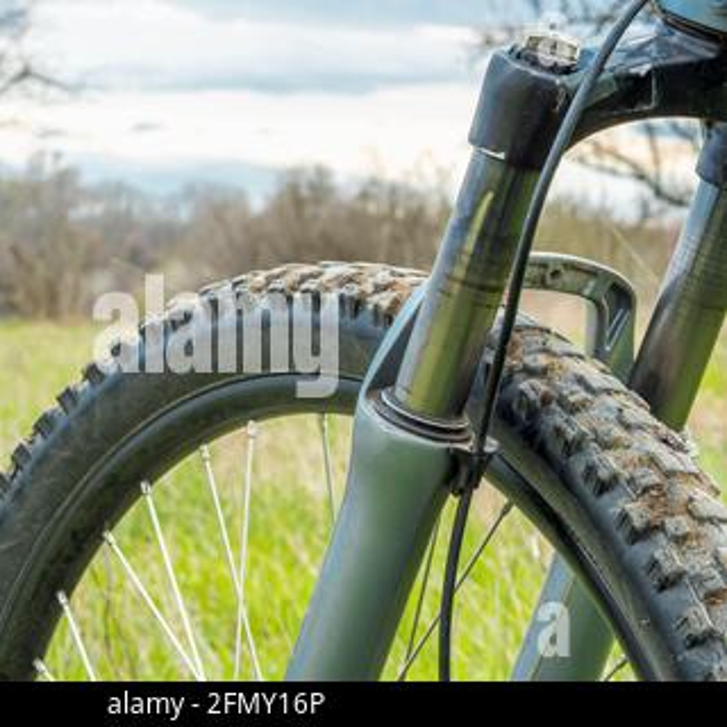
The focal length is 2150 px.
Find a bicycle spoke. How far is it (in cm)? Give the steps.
Location: (244, 544)
Endpoints: (235, 680), (253, 423)
Apparent span = √((253 - 235)² + (680 - 423)²) = 258 px
Actual span ≈ 17.7 cm
Depth = focal length × actual span / apparent span = 2150 × 17.7 / 258 = 147.5 cm
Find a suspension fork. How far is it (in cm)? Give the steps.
Location: (428, 389)
Endpoints: (319, 680), (537, 71)
Apparent span = √((537 - 319)² + (680 - 71)²) = 647 px
Actual span ≈ 35.3 cm
Depth = focal length × actual span / apparent span = 2150 × 35.3 / 647 = 117.3 cm
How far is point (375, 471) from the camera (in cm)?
118.0
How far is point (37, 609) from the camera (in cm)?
156.5
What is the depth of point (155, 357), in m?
1.448
